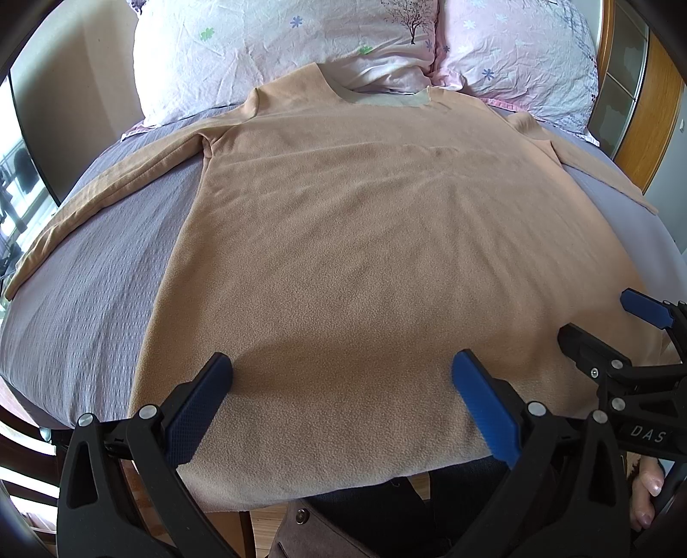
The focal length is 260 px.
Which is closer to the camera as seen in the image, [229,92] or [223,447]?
[223,447]

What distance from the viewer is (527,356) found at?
4.39 inches

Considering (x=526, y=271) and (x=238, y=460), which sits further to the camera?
(x=526, y=271)

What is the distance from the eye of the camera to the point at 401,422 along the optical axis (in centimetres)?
9.7

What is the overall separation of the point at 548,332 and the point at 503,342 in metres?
0.038

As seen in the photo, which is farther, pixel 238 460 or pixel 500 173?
pixel 500 173

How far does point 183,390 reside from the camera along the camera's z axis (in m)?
0.075

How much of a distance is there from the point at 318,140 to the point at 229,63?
261mm

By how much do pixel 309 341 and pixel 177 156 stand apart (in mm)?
237

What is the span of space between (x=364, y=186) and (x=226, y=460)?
0.614ft

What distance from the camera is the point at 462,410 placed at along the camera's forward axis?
9.8 cm

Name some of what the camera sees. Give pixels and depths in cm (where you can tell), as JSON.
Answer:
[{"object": "grey bed sheet", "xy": [86, 292]}, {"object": "window", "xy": [17, 180]}, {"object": "tan long-sleeved fleece shirt", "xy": [344, 223], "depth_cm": 16.2}]

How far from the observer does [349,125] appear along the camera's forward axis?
0.245 m

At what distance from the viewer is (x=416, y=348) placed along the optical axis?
11.7cm

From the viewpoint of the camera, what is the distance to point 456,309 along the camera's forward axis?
5.05 inches

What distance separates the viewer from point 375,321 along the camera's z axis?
125mm

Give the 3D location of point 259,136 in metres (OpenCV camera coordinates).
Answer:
(-0.081, -0.139, 0.229)

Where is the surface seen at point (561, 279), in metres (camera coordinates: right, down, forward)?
(0.157, 0.002, 0.140)
